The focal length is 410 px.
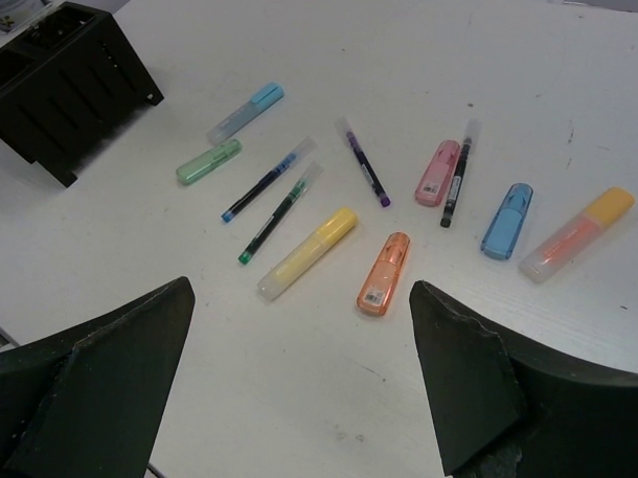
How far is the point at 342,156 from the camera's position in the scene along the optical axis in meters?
0.47

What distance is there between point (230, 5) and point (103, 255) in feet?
1.64

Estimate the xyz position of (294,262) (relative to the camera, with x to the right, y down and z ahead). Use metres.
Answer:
(-0.024, 0.022, 0.395)

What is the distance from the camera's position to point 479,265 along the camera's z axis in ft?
1.21

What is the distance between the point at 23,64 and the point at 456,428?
0.61m

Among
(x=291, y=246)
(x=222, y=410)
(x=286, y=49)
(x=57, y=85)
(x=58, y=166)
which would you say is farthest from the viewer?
(x=286, y=49)

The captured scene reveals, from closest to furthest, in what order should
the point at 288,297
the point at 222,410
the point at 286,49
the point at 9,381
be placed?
the point at 9,381 → the point at 222,410 → the point at 288,297 → the point at 286,49

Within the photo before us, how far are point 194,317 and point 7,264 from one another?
274 millimetres

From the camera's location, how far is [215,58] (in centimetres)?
63.3

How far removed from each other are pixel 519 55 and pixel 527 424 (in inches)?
21.50

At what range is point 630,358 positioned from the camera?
1.004 ft

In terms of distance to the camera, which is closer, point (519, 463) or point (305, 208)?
point (519, 463)

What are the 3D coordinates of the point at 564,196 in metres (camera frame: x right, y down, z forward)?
(0.234, -0.041, 0.389)

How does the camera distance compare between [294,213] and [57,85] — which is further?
[57,85]

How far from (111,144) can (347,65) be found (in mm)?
347

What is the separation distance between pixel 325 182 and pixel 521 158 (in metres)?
0.21

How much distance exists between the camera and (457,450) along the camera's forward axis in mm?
101

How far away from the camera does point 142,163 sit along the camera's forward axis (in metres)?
0.54

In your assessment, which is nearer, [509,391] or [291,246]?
[509,391]

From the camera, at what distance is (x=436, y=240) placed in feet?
1.29

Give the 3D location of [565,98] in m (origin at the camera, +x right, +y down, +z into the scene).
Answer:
(0.273, -0.156, 0.452)

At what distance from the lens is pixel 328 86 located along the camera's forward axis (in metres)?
0.54

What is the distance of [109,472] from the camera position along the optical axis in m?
0.09
